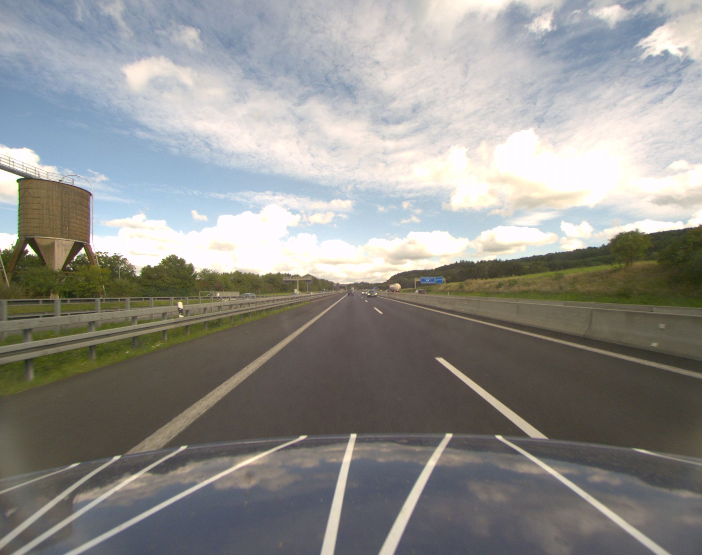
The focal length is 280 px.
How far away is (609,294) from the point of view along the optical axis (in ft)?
92.8

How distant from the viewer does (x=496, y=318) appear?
12570mm

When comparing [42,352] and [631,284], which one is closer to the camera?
[42,352]

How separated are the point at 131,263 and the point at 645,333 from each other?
78.1 metres

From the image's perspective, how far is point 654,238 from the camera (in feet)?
97.0

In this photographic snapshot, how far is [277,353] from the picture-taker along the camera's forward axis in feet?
25.0

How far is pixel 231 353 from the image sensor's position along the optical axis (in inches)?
310

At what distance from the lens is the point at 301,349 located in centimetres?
807

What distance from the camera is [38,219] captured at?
3421cm

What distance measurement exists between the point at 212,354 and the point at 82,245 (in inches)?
1727

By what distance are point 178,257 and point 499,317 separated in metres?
81.8

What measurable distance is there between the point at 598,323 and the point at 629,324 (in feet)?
2.67

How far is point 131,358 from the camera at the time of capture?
7.74m

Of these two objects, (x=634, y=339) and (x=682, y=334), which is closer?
(x=682, y=334)

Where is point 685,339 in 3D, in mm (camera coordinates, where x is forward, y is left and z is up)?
(5447, -6601, -1226)

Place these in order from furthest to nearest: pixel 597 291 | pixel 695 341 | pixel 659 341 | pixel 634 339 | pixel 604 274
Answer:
pixel 604 274 → pixel 597 291 → pixel 634 339 → pixel 659 341 → pixel 695 341

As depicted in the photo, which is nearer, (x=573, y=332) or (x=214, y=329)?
(x=573, y=332)

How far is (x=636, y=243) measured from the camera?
2962 cm

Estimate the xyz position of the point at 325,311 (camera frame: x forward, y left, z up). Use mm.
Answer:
(22249, 2022, -2696)

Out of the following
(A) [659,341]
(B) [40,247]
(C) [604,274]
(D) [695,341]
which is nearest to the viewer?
(D) [695,341]

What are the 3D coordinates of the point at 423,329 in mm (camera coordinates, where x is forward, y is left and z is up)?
(11084, -2873, -2072)

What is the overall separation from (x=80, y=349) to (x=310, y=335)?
6.26 m

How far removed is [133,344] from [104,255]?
6563 centimetres
